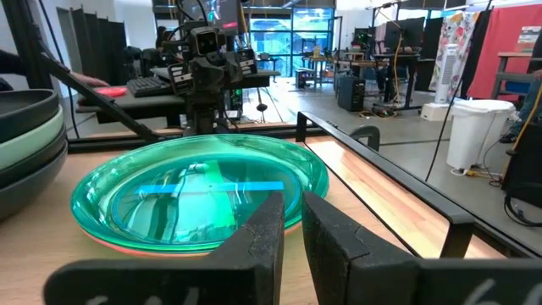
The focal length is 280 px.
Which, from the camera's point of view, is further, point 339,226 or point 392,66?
point 392,66

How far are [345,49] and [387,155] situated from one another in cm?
336.8

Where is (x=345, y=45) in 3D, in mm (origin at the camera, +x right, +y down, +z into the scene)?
(1623, -2293, 5745)

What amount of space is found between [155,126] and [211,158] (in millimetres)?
853

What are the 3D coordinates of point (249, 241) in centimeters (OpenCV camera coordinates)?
(-0.5, 2.1, 6.5)

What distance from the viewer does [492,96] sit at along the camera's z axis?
447.4 cm

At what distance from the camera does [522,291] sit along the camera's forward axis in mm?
36

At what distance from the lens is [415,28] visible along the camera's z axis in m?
4.296

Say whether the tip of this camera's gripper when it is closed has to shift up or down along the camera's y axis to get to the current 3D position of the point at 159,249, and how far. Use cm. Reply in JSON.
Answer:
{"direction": "down", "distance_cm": 2.2}

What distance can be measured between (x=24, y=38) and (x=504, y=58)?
5.650 metres

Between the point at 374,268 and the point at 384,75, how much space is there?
5568 mm

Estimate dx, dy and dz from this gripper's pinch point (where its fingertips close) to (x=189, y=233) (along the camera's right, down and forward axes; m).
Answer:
(-0.053, 0.024, 0.037)

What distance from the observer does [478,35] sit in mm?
4932

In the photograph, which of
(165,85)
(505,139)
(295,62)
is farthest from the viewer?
(295,62)

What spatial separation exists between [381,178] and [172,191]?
1.515 feet

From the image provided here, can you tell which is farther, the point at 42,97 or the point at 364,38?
the point at 364,38

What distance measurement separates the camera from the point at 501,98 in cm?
437.0

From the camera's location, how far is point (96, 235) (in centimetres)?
12.6

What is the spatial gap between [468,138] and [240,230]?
3085mm

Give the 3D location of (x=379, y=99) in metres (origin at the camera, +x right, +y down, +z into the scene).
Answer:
(2.107, -1.043, 5.192)

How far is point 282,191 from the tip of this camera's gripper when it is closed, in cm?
7.2

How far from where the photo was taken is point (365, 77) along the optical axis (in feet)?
17.717

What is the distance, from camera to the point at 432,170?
265.6 centimetres

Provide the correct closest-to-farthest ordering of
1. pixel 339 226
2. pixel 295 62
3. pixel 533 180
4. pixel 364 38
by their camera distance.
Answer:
pixel 339 226
pixel 533 180
pixel 364 38
pixel 295 62

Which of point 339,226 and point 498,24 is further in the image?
point 498,24

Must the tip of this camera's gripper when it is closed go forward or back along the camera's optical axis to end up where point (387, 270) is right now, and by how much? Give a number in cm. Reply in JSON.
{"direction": "back", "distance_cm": 6.3}

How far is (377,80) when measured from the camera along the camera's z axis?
16.845 feet
